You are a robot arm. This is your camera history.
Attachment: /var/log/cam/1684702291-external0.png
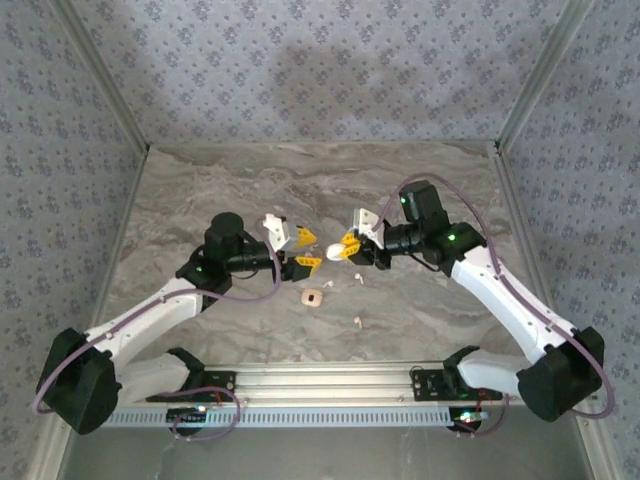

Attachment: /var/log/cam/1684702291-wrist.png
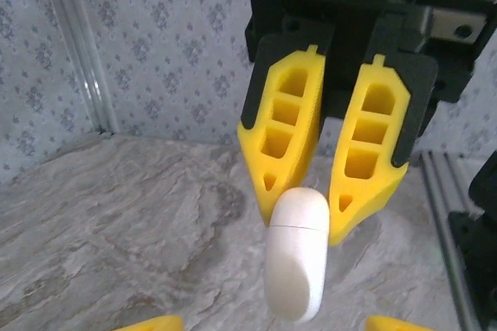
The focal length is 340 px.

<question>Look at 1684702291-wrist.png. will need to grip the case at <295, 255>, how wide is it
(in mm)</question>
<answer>20 mm</answer>
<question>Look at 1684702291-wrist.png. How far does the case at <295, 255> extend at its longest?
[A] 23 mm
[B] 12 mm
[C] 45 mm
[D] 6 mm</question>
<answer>C</answer>
